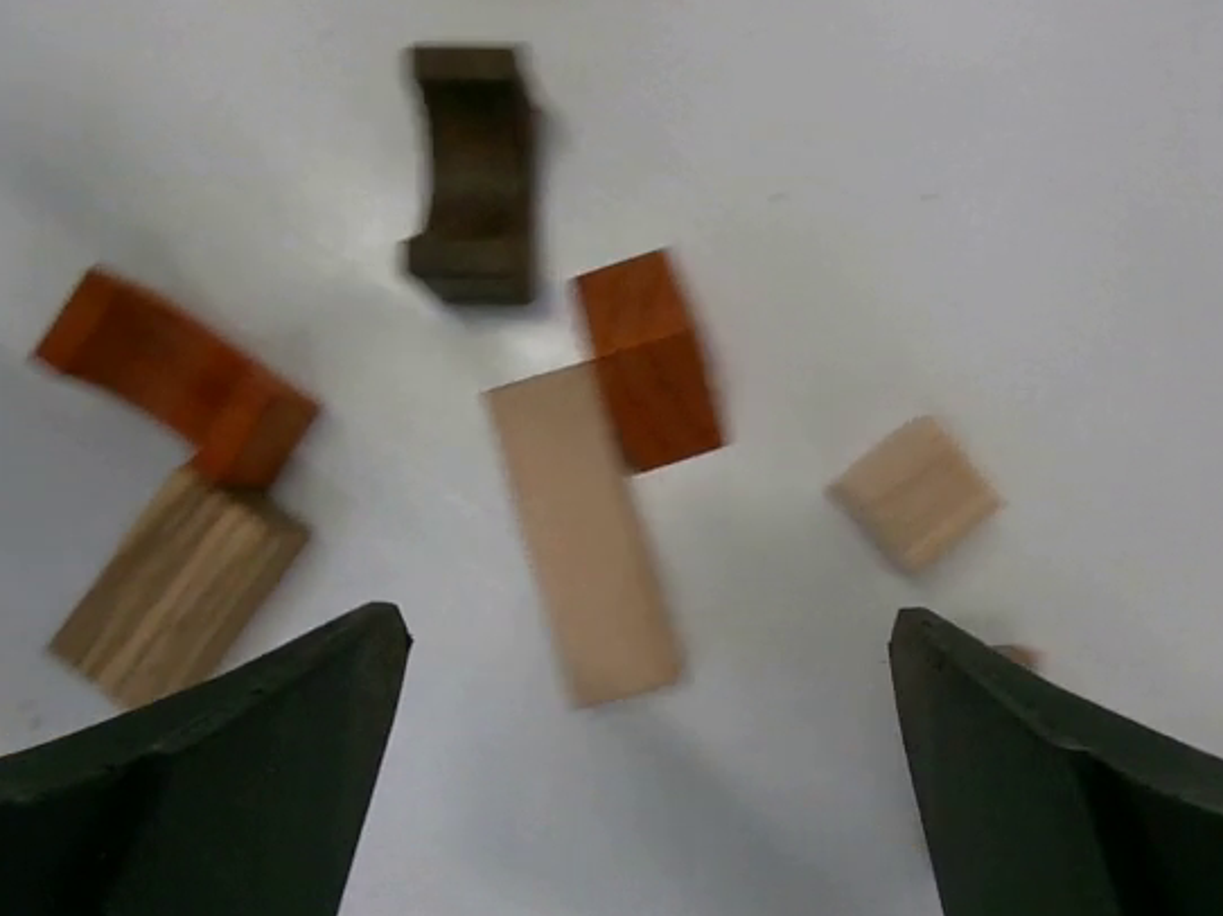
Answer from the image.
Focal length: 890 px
After rotating the frame by 180°, which direction from the dark brown block seen at (641, 326), left or right, would you look to find the tan block seen at (917, 495)?
Left
If a crop box centered on the dark brown block seen at (641, 326) were slid until it was centered on the tan block seen at (917, 495), would it slide right or left?
Right
